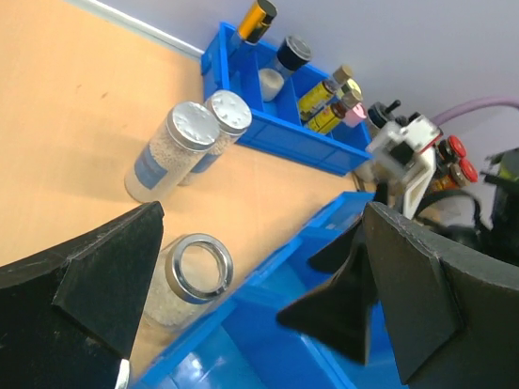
[request] Give the straight-line distance between the blue three-part bin @ (235,349) and the tool tip. In inches, please. Answer in a sentence.
[reply] Measured at the fingertips, my distance to the blue three-part bin @ (235,349) is 14 inches.
[request] What distance along the pointing axis separates the jaws from the jar @ (185,135), in inches? Answer in a sentence.
[reply] The jar @ (185,135) lies ahead of the gripper tips, along the gripper axis, by 7 inches.
[request] What side-to-side motion aligns the claw with the jar @ (185,135), in inches? Answer in a sentence.
[reply] The lateral move that lines the hand up with the jar @ (185,135) is 3 inches to the left.
